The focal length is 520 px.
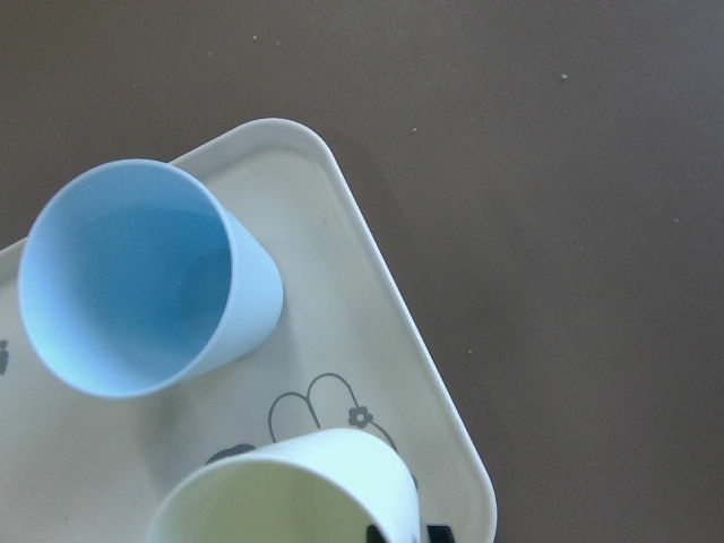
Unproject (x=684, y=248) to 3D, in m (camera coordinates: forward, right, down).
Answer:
(0.219, 0.135, -0.009)

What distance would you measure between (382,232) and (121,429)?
0.500ft

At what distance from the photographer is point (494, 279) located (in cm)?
23.0

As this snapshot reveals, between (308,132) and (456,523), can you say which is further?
(308,132)

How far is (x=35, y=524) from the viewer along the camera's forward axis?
0.795 feet

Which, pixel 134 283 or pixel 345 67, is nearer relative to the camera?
pixel 134 283

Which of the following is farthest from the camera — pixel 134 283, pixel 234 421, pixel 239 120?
pixel 239 120

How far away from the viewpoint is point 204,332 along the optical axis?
24.2cm

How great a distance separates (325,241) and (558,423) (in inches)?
5.02

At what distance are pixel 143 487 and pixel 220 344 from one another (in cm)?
11.7

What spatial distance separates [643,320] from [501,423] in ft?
0.239

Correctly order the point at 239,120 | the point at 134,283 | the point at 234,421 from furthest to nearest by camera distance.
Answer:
the point at 239,120 > the point at 234,421 > the point at 134,283

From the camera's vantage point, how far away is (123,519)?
23.7 centimetres

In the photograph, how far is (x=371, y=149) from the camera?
247mm

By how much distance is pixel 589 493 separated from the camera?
211mm

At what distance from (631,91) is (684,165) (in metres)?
0.040

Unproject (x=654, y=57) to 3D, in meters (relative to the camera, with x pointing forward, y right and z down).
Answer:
(0.233, 0.130, -0.095)

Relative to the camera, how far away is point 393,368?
0.753 ft

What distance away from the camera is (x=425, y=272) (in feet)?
0.770

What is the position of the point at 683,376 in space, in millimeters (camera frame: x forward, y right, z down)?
(212, 130, 43)

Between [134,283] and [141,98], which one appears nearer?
[134,283]

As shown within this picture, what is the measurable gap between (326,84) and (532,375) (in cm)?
16.6

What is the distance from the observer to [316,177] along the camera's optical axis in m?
0.246
